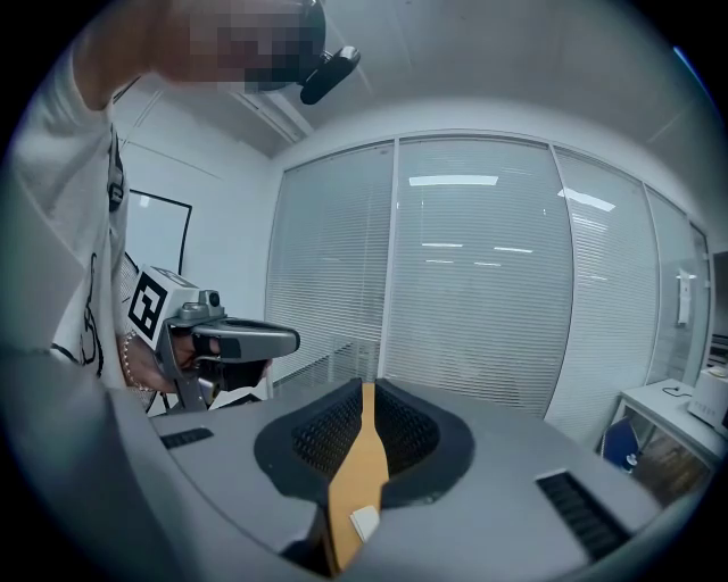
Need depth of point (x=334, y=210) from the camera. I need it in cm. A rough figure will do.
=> 119 cm
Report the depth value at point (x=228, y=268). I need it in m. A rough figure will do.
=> 1.37 m
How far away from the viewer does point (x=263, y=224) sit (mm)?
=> 1493 mm
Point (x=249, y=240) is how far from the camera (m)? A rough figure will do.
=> 1.53 m
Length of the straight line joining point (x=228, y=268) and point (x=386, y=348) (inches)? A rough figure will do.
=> 62 in
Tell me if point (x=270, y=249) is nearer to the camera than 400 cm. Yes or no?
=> yes
